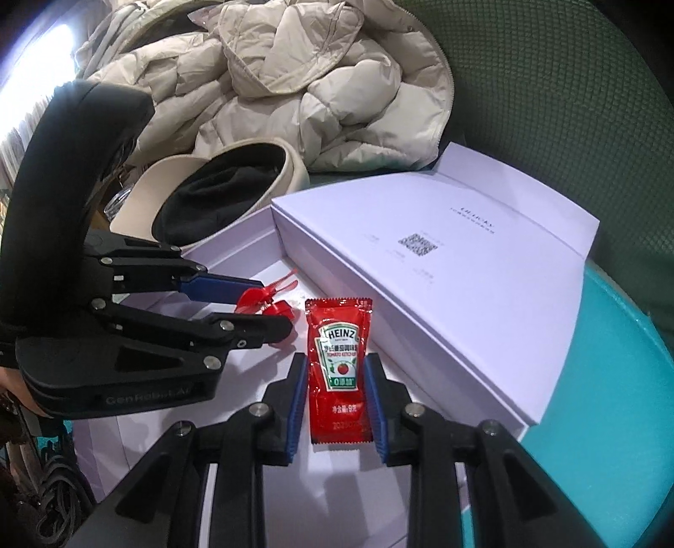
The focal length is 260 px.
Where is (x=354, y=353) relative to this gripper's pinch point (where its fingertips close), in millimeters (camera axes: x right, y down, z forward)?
(8, -8, -15)

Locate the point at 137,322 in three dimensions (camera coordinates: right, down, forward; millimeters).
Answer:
(-77, 13, 79)

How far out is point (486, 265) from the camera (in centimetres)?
14.0

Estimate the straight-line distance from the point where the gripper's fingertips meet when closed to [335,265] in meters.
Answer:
0.055

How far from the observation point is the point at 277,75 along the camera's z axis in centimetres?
25.3

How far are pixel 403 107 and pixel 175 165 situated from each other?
31.4 cm

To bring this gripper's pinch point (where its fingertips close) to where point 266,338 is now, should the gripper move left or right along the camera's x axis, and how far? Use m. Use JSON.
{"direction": "left", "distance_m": 0.040}

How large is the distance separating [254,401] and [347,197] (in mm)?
167

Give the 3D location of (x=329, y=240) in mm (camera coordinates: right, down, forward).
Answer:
(-3, -29, 150)

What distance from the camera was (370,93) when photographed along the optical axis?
0.800 feet

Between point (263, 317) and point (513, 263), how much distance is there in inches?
6.43

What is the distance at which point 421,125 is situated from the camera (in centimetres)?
25.4

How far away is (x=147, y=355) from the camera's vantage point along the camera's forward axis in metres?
0.074

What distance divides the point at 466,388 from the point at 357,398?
0.161 feet

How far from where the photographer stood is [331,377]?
0.111 m

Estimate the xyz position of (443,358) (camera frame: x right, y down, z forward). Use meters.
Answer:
(0.047, 0.030, 0.103)

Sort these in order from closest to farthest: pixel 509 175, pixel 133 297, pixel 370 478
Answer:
1. pixel 370 478
2. pixel 133 297
3. pixel 509 175

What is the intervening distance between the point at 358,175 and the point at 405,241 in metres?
0.201

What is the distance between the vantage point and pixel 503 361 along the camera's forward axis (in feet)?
0.299

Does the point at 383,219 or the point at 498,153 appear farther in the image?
the point at 498,153

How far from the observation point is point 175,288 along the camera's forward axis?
0.444 feet

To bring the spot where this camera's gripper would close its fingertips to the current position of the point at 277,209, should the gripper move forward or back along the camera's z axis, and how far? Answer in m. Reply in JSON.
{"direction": "forward", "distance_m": 0.057}

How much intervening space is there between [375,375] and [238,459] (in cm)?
6.0

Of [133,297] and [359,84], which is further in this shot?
[359,84]

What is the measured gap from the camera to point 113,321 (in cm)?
7.2

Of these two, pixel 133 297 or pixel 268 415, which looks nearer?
pixel 268 415

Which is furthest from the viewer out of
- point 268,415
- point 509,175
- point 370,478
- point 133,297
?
point 509,175
